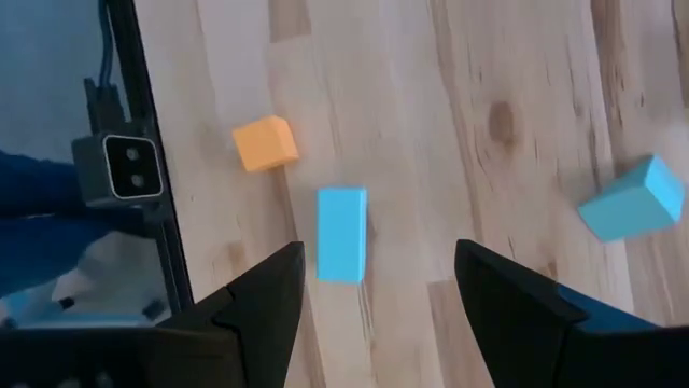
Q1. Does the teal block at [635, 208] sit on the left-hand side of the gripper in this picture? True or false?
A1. false

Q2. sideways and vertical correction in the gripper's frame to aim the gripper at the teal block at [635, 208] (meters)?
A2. right 0.161, then down 0.026

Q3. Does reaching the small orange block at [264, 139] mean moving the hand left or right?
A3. left

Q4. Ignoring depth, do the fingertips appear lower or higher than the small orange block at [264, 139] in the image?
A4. lower

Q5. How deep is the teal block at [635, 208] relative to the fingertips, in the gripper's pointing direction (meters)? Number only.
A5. 0.097

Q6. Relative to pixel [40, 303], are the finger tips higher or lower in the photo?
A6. higher

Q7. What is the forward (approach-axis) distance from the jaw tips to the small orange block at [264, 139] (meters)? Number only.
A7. 0.131

